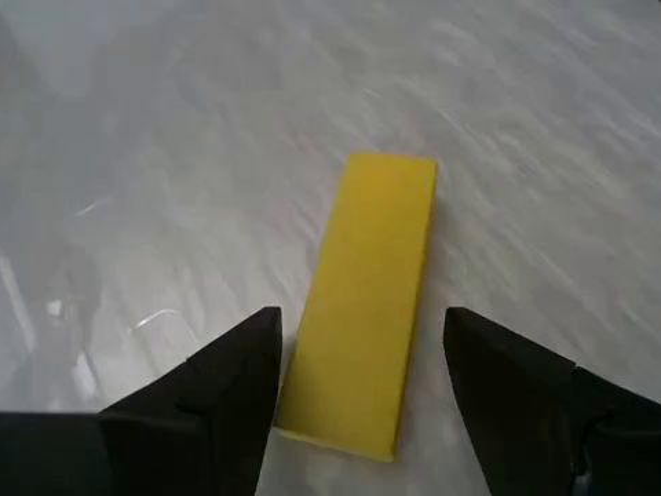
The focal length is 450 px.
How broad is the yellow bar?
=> About 1.0 in.
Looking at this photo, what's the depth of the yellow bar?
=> About 4.0 in.
